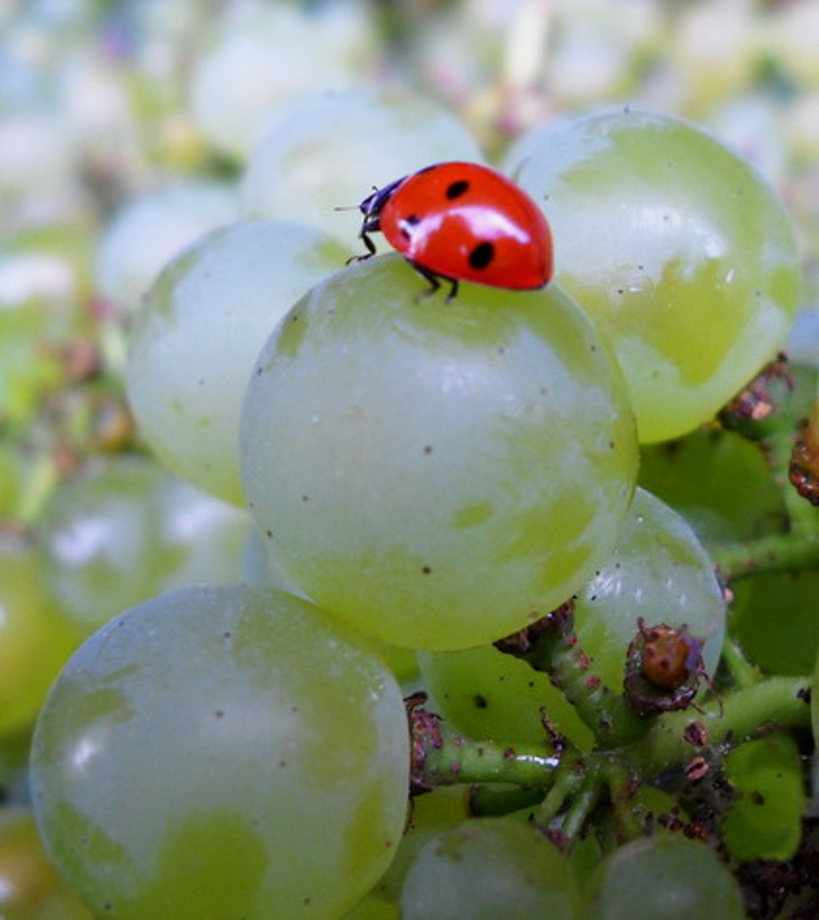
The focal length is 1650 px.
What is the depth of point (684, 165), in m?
0.068
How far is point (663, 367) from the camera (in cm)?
6.6
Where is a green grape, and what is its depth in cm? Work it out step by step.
Location: (436, 456)
Endpoints: (250, 390), (618, 518)
Size in pixels = sqrt((618 - 250)^2 + (518 - 390)^2) = 390 px
True size: about 1.3 cm
Depth = focal length * true size / size in pixels = 1650 * 1.3 / 390 = 5.5 cm
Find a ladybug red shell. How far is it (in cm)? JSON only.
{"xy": [463, 227], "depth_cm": 6.1}
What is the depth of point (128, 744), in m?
0.056
